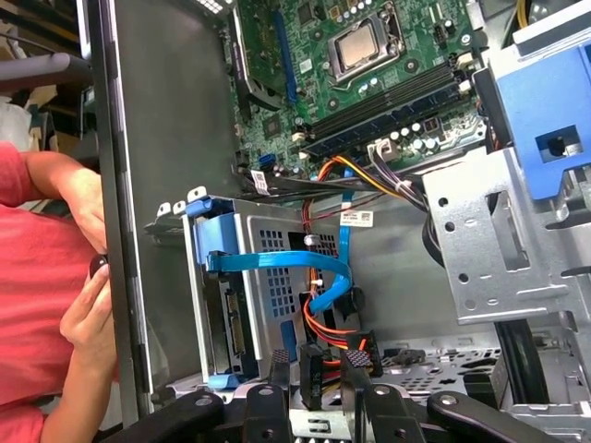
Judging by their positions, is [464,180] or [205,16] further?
[205,16]

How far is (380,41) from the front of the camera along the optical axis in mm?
315

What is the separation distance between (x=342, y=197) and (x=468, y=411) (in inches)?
8.99

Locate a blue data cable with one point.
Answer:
[278,264]

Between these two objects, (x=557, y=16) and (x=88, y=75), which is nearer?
(x=557, y=16)

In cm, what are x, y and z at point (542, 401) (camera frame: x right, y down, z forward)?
(9.4, 6.6, 13.7)

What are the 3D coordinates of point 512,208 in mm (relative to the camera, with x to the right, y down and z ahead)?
(78, -7, 130)

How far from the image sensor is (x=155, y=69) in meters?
0.320

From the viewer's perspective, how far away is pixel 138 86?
0.294 metres

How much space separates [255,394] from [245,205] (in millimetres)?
150

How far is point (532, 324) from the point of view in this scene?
10.28 inches

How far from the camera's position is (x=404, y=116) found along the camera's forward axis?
0.946ft

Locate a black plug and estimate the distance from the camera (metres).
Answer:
[311, 362], 0.155 metres

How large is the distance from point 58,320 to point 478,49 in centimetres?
70.0

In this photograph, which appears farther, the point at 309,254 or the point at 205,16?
the point at 205,16

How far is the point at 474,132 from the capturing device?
274 millimetres

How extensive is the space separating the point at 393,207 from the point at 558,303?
205 millimetres

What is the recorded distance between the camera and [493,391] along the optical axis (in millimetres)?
128

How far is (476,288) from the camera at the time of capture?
136 millimetres
